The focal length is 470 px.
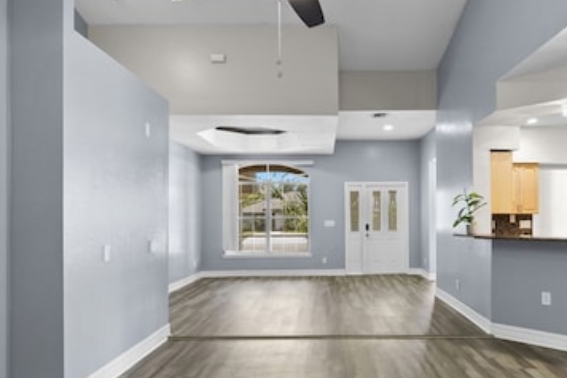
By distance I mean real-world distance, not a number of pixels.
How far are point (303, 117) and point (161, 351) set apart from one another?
3.44 m

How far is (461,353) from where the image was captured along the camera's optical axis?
4085 millimetres

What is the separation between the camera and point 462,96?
5.90 meters

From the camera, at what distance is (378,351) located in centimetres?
419

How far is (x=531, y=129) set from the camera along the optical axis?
22.6 ft

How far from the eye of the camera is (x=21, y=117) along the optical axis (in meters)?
3.19

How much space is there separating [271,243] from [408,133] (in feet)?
12.3

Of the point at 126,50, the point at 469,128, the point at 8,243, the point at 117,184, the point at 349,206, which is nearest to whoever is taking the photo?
the point at 8,243

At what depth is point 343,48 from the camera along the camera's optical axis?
687 centimetres

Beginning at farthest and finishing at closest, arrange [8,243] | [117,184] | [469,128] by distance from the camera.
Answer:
1. [469,128]
2. [117,184]
3. [8,243]

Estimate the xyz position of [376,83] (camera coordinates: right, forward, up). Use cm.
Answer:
(150, 749, 166)

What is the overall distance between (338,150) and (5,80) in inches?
296

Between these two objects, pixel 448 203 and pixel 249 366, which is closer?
pixel 249 366

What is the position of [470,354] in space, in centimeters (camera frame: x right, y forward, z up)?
(168, 402, -149)

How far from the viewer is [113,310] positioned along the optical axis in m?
3.78

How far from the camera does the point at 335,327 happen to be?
513 centimetres

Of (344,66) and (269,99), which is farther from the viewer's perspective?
(344,66)

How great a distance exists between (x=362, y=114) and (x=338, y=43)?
54.8 inches

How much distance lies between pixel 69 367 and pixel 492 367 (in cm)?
316

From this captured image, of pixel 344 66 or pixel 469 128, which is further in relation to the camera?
pixel 344 66

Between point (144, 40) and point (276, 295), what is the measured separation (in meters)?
4.13

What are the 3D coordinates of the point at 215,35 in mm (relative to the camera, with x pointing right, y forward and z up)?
(-865, 6419, 1997)

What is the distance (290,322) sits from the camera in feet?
17.9
